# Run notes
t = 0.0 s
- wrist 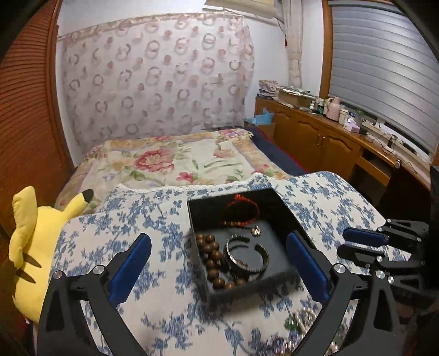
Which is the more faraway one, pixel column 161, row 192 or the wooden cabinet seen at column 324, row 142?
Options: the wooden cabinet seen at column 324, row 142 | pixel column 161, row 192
the wooden cabinet seen at column 324, row 142

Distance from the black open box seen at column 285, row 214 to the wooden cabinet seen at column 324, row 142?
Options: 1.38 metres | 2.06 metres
1.38 metres

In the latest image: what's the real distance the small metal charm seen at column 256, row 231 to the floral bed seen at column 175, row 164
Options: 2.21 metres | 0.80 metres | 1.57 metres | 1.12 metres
0.80 metres

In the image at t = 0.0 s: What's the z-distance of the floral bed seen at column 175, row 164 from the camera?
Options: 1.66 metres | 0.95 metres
0.95 metres

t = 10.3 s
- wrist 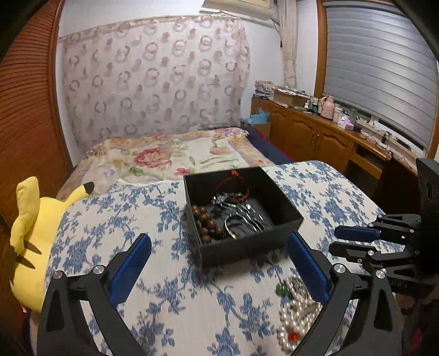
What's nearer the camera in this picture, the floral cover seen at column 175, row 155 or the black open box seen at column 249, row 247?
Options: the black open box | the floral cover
the black open box

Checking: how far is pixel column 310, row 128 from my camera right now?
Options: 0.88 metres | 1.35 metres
1.35 metres

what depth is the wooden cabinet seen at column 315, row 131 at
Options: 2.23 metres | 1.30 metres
1.30 metres

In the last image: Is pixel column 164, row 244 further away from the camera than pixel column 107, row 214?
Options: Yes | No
No

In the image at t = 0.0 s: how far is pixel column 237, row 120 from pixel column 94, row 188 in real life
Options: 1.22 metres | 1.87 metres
1.87 metres

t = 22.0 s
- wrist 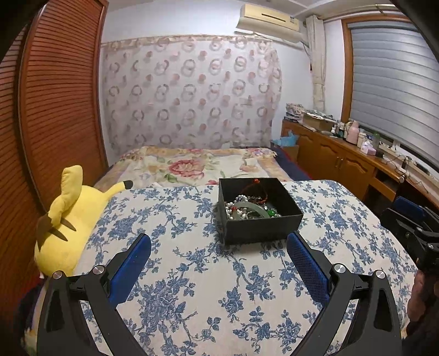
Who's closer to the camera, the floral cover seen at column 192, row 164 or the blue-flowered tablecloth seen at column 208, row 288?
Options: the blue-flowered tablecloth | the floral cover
the blue-flowered tablecloth

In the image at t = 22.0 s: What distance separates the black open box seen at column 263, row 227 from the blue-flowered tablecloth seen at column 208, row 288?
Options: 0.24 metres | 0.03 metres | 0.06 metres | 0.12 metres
0.12 metres

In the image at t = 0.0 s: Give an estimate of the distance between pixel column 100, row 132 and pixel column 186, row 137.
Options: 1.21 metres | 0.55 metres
1.21 metres

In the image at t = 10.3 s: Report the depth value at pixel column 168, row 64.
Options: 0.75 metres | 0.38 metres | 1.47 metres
1.47 metres

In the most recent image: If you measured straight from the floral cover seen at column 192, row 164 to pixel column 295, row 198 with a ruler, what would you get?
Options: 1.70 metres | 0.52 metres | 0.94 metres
0.94 metres

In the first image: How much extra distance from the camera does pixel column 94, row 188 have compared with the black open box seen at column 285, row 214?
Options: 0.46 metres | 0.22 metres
0.46 metres

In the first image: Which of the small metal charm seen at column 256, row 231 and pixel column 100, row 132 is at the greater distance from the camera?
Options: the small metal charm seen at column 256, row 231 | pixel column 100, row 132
pixel column 100, row 132

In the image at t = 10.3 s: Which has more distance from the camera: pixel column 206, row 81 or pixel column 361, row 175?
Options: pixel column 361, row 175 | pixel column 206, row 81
pixel column 206, row 81

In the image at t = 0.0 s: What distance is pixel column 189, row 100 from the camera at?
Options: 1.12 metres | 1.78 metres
1.78 metres

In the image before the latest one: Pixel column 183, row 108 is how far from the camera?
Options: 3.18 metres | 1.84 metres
1.84 metres

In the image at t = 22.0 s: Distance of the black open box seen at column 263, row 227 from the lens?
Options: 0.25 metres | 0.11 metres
0.25 metres

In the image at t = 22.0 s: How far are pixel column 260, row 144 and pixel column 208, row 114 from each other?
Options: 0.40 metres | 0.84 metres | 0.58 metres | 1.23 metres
0.84 metres

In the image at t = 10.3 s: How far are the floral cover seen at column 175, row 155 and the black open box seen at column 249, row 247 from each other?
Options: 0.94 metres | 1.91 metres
0.94 metres

